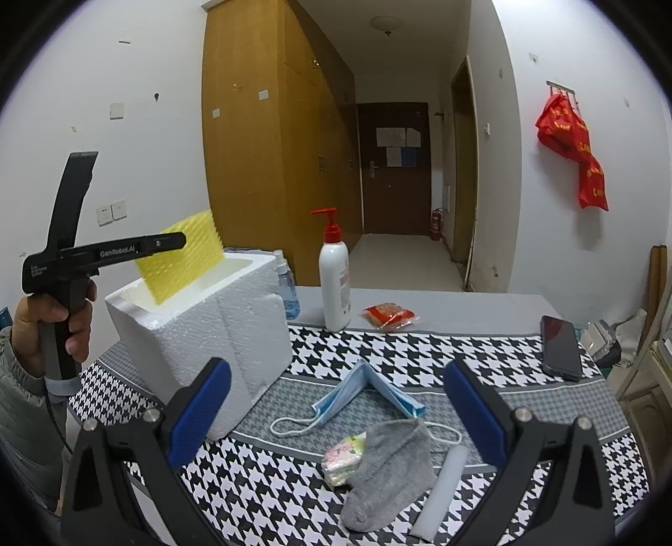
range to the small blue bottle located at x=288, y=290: 46.5 cm
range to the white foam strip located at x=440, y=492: 16.1 cm
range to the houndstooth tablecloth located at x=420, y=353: 36.0 cm
